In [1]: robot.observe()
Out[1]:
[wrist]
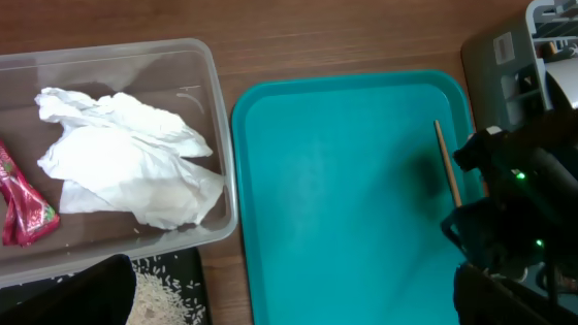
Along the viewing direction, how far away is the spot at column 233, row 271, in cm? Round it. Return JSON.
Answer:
{"value_cm": 38}
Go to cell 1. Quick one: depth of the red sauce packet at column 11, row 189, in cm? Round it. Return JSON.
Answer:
{"value_cm": 33}
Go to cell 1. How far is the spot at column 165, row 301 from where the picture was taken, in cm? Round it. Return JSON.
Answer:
{"value_cm": 36}
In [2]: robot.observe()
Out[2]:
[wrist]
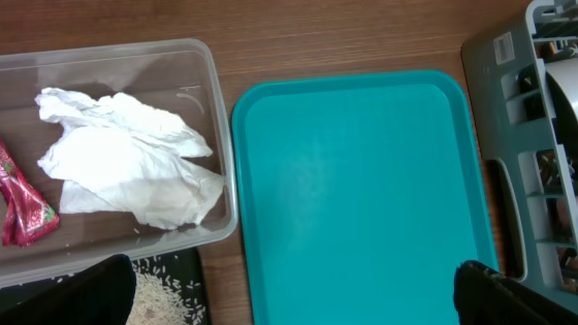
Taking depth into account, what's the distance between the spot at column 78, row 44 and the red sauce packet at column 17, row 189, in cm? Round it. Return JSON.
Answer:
{"value_cm": 17}
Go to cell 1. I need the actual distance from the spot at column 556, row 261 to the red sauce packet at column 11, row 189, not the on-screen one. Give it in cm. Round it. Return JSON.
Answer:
{"value_cm": 49}
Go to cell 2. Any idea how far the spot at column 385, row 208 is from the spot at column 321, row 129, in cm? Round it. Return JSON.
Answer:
{"value_cm": 13}
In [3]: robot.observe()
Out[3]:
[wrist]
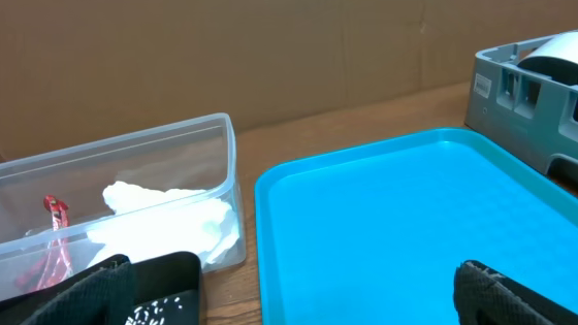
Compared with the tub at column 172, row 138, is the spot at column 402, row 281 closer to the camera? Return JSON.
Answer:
{"value": true}
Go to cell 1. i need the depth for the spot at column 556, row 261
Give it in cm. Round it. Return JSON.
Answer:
{"value_cm": 25}
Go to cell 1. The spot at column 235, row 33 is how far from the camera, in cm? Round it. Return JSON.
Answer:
{"value_cm": 42}
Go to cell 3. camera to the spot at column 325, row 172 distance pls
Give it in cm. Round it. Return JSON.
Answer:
{"value_cm": 45}
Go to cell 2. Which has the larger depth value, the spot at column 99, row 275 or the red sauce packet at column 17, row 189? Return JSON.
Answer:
{"value": "red sauce packet at column 17, row 189"}
